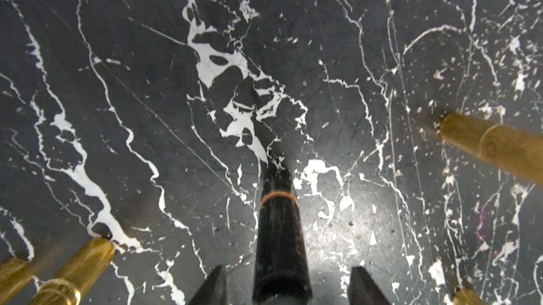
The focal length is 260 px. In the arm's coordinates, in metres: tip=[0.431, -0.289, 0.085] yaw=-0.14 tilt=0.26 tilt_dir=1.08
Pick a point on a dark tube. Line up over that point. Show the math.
Dark tube: at (281, 297)
Where the gripper would land: (293, 281)
Error right in the picture ≈ -0.004 m
Error up in the picture ≈ 0.001 m
Picture right, in the arm's axes = (cos(yaw), sin(yaw)) = (cos(-0.14), sin(-0.14)) = (0.990, -0.140)
Picture up, in the arm's axes = (-sin(yaw), cos(yaw)) = (0.140, 0.990)
Move = error right * picture right + error up * picture up = -0.004 * (0.990, -0.140) + 0.001 * (0.140, 0.990) = (-0.004, 0.002) m
Goal = tip + move = (0.431, -0.289) + (-0.004, 0.002) = (0.427, -0.287) m
Distance to move = sqrt((-0.004)^2 + 0.002^2) = 0.004 m
Lined up before the move (within 0.02 m)? 0.004 < 0.02, so yes
